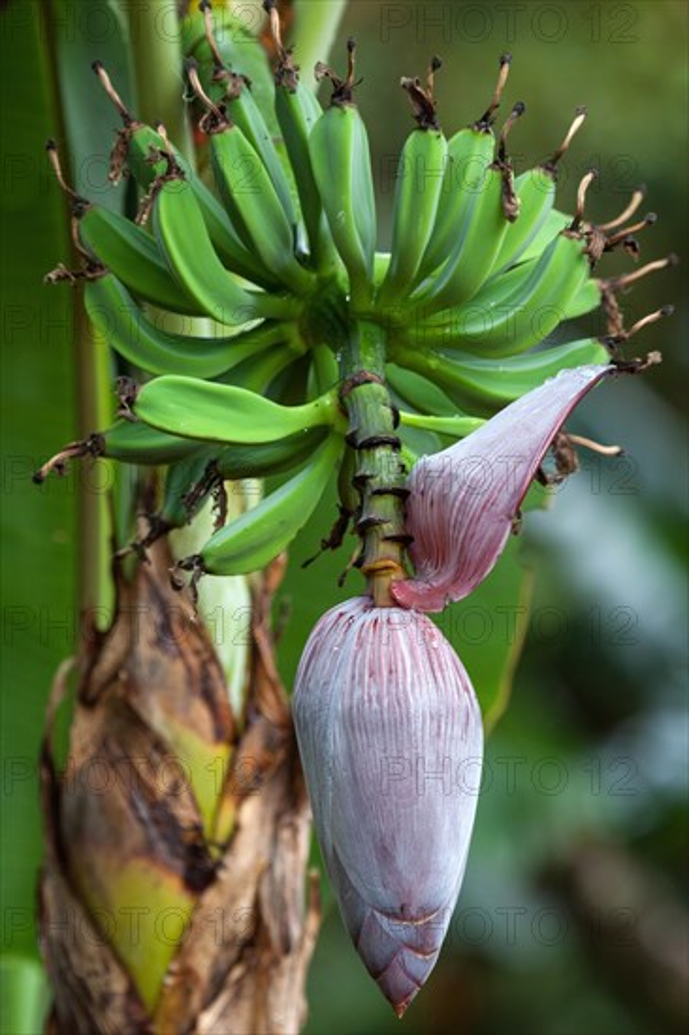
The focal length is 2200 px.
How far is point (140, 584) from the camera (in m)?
1.266
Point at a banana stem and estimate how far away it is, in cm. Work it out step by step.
Location: (373, 460)
Opposite edges: (362, 320), (388, 606)
Span in pixels = √((388 - 362)² + (606 - 320)²) = 287 px
True span ≈ 13.3 cm
Distance = focal length · true span / span in pixels = 2200 · 13.3 / 287 = 102.0 cm
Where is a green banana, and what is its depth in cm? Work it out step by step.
Location: (347, 181)
Opposite edges: (349, 42), (360, 307)
Span in pixels = √((360 - 349)² + (307 - 42)²) = 265 px
True span ≈ 13.2 cm
Distance = focal length · true span / span in pixels = 2200 · 13.2 / 265 = 109.6 cm
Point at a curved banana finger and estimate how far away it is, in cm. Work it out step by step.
Location: (416, 191)
Opposite edges: (394, 300), (435, 59)
Span in pixels = √((435 - 394)² + (300 - 59)²) = 244 px
True span ≈ 12.2 cm
Distance = focal length · true span / span in pixels = 2200 · 12.2 / 244 = 110.0 cm
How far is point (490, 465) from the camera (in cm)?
95.1
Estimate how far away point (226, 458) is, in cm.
109.5
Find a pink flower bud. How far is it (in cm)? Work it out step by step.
Location: (388, 781)
Opposite edges: (369, 601), (403, 1011)
Span in pixels = √((403 - 369)² + (1011 - 601)²) = 411 px
True span ≈ 17.6 cm
Distance = focal length · true span / span in pixels = 2200 · 17.6 / 411 = 94.2 cm
